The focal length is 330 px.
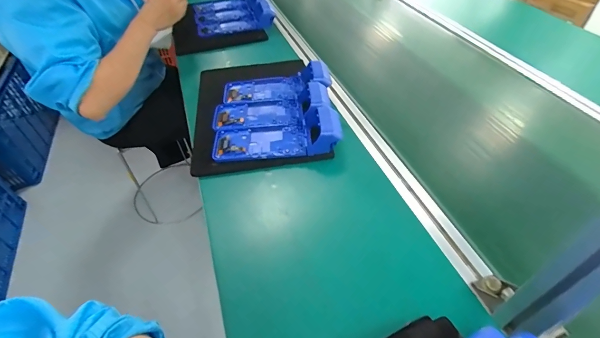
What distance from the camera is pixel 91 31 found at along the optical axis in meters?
0.766

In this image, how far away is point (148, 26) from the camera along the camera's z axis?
760 millimetres

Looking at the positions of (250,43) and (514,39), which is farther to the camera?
(514,39)

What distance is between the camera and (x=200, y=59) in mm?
886

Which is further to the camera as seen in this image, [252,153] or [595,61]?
[595,61]

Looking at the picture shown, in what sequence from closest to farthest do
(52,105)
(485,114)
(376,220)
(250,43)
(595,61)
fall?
(376,220) < (52,105) < (250,43) < (595,61) < (485,114)

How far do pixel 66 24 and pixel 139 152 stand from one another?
999 millimetres

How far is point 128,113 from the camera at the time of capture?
1.039m

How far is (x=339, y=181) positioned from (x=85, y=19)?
2.199 ft

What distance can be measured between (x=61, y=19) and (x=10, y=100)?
145.8cm

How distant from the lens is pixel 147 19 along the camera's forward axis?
29.22 inches

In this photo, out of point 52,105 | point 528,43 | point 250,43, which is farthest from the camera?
point 528,43

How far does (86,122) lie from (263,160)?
0.776m

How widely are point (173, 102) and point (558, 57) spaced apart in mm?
1977

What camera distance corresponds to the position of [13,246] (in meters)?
1.369

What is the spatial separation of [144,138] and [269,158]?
2.387 ft

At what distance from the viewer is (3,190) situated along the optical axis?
1421 mm

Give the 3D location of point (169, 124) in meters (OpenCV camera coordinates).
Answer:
(-0.455, -0.154, 1.131)

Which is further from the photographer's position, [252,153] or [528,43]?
[528,43]

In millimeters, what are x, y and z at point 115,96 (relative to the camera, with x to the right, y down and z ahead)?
(-435, -171, 763)

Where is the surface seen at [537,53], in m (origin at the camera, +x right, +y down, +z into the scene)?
(1.320, -0.645, 1.807)

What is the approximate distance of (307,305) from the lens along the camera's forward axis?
0.532 m

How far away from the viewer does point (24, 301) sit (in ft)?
0.968
